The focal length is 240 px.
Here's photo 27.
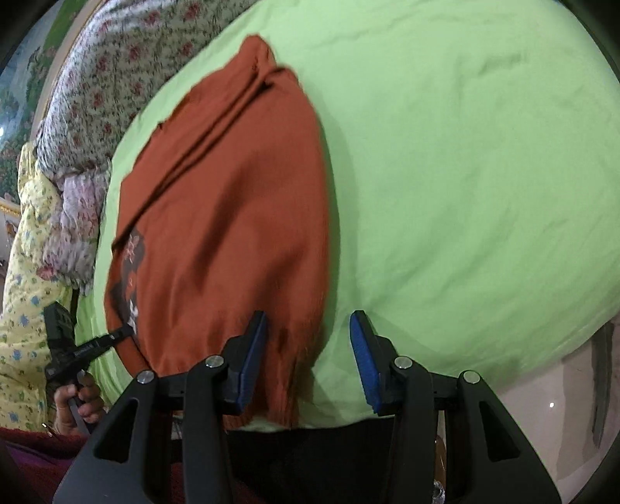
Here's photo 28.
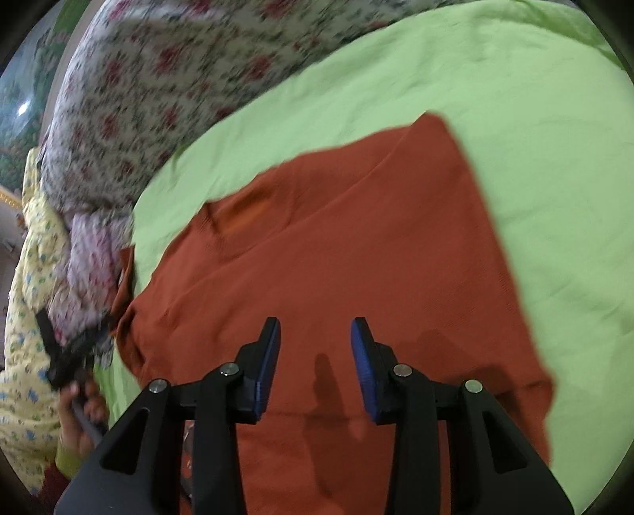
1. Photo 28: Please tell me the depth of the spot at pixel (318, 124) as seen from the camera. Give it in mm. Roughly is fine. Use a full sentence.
The camera depth at the spot at pixel (318, 124) is 242 millimetres.
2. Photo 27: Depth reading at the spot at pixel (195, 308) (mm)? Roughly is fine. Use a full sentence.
Along the camera's viewing axis, the spot at pixel (195, 308) is 171 millimetres out.
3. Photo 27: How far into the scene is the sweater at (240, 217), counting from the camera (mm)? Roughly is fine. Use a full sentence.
The distance from the camera to the sweater at (240, 217) is 169 millimetres.
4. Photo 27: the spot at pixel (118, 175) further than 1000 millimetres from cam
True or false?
false
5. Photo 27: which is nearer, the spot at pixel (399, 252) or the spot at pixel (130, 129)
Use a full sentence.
Between the spot at pixel (399, 252) and the spot at pixel (130, 129), the one more in the foreground is the spot at pixel (399, 252).
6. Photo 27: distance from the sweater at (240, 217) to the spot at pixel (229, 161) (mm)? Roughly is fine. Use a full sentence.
The straight-line distance between the sweater at (240, 217) and the spot at pixel (229, 161) is 73 millimetres.
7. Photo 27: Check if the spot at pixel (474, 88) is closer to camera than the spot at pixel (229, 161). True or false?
true
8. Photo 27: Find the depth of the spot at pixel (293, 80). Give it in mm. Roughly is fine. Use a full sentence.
The distance between the lens and the spot at pixel (293, 80) is 182 millimetres.
